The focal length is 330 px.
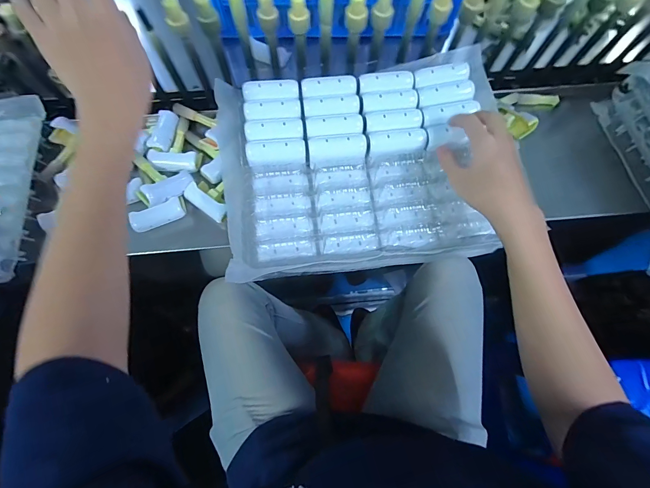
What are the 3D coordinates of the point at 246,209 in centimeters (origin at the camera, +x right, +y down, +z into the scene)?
(-10.2, -4.5, 42.9)

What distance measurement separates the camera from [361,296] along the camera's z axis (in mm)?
1317

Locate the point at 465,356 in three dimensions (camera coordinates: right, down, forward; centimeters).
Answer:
(25.3, 20.2, 59.4)

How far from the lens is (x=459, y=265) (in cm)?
64.0

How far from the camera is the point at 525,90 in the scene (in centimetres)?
58.8

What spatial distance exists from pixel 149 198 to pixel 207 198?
0.078 metres

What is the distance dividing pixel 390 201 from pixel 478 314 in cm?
31.7

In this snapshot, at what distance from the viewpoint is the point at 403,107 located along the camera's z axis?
0.466 m

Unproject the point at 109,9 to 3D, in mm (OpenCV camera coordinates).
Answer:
(-200, -218, 306)

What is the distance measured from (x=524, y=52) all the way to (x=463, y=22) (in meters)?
0.151

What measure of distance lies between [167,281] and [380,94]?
0.533 meters

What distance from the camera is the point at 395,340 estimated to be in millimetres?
603

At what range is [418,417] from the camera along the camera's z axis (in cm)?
51.0

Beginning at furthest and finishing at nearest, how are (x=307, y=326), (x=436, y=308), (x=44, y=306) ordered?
(x=307, y=326) → (x=436, y=308) → (x=44, y=306)

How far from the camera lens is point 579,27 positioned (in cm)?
50.1

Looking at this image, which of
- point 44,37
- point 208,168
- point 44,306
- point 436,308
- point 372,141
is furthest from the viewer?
point 436,308

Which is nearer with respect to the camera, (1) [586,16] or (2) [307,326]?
(1) [586,16]

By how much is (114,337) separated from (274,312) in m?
0.428

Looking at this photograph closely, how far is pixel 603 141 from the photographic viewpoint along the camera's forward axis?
57.2 centimetres

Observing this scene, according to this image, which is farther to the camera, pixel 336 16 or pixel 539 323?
pixel 336 16

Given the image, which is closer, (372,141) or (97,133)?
(97,133)

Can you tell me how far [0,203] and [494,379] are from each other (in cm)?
83.1

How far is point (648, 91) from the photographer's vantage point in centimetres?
48.9
